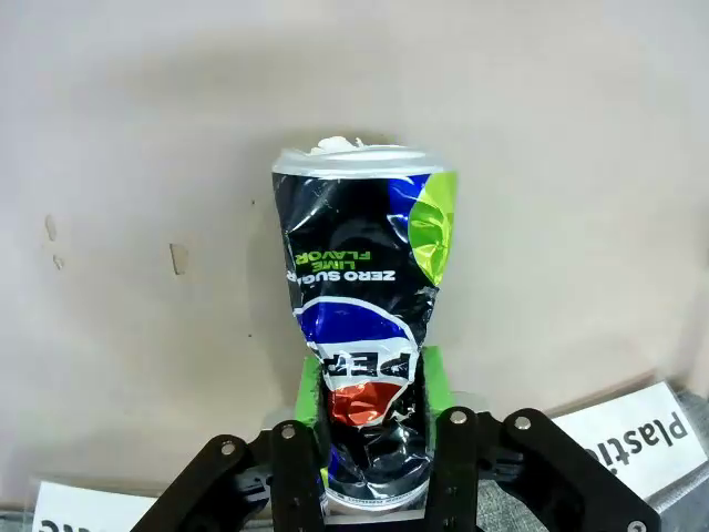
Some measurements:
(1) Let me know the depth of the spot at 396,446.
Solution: Relative to the camera, the spot at 396,446 sits at a depth of 0.130 m.
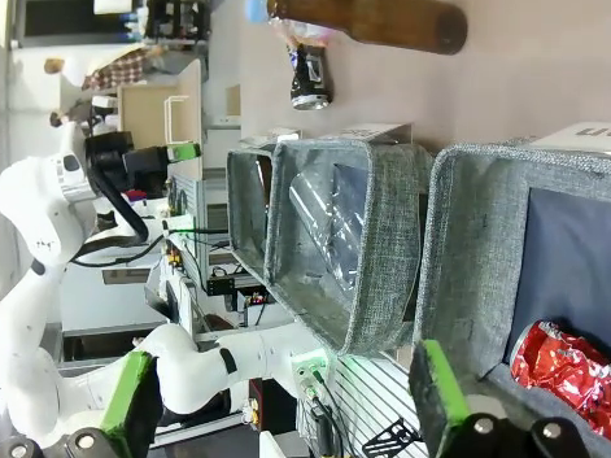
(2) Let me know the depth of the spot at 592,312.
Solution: Relative to the camera, the spot at 592,312 sits at a depth of 0.309 m.
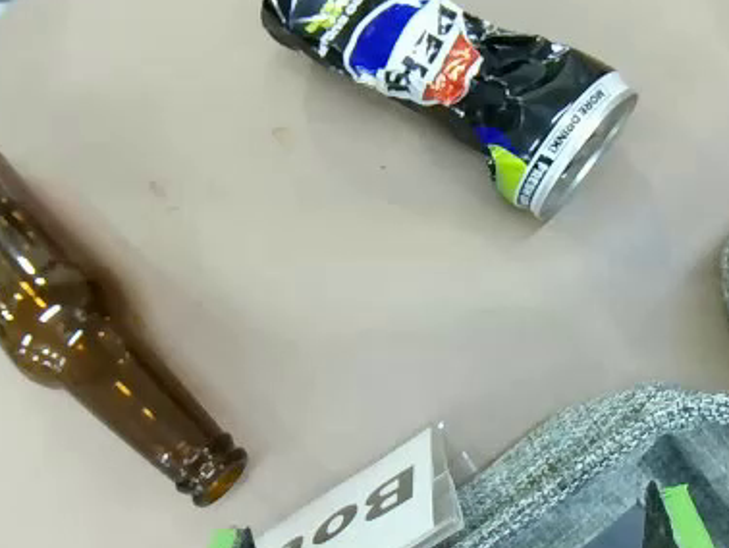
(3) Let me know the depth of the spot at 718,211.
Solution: Relative to the camera, the spot at 718,211 sits at a depth of 0.235 m.
